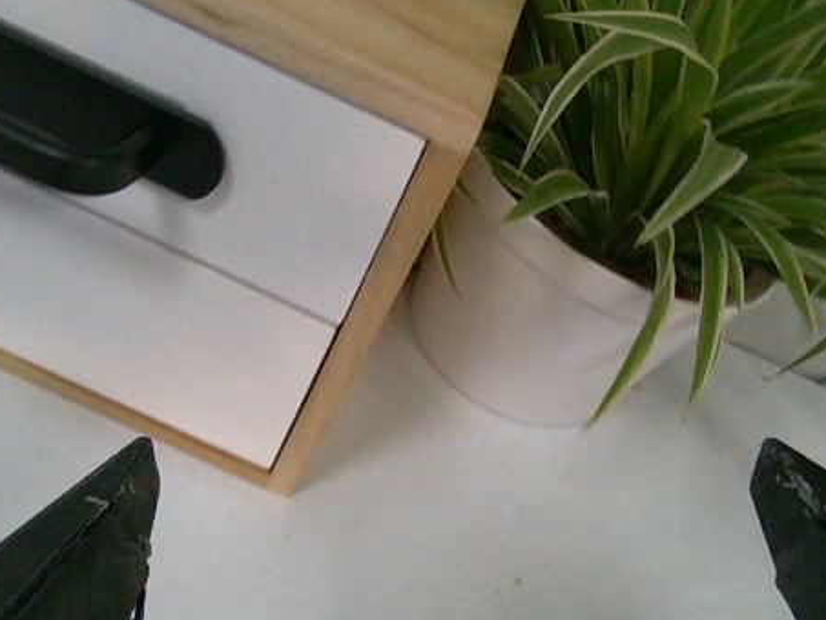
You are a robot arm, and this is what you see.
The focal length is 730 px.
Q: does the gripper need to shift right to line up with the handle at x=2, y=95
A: no
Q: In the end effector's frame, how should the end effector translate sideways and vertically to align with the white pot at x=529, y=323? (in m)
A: 0.064 m to the right; 0.125 m down
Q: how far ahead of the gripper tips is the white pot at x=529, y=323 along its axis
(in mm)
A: 233 mm
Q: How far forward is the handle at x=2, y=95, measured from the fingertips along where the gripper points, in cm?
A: 13.0 cm
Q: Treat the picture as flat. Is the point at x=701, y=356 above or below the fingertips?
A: above
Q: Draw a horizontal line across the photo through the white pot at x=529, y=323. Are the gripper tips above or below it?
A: below
